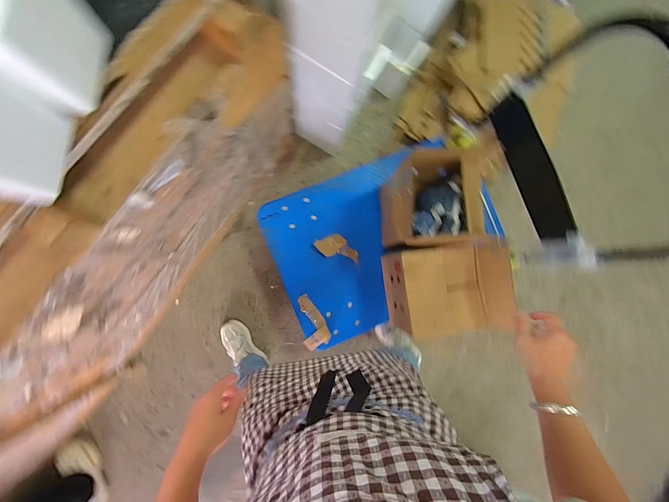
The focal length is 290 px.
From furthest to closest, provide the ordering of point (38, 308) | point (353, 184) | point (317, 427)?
point (353, 184), point (38, 308), point (317, 427)

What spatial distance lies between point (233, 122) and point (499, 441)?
154.3 centimetres

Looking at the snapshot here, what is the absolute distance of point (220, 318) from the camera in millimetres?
1192

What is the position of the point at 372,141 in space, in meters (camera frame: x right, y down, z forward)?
(0.175, -0.500, 1.319)

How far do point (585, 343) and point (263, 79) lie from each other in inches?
67.48

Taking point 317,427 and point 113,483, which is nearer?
point 317,427

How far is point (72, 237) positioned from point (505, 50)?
4.843ft

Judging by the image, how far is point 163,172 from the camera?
0.57 m

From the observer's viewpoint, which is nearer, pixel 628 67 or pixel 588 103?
pixel 628 67

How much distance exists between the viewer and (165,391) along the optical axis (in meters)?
1.16

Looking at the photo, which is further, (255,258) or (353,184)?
(255,258)

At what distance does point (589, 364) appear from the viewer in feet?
4.45

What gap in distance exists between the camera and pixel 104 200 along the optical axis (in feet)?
1.72

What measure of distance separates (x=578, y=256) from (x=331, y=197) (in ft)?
2.44

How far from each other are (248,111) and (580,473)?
877 mm

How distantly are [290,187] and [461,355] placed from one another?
1.06 meters

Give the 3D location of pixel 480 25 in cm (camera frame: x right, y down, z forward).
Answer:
(60.1, -92.8, 118.5)

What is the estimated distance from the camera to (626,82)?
1.21 meters

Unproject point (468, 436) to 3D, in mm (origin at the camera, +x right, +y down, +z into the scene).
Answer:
(576, 799, 1240)

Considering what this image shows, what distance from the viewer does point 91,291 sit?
1.997 feet

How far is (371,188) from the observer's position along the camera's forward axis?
1.08 m

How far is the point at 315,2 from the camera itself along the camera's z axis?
604 mm

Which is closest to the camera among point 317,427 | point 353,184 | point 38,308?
point 317,427
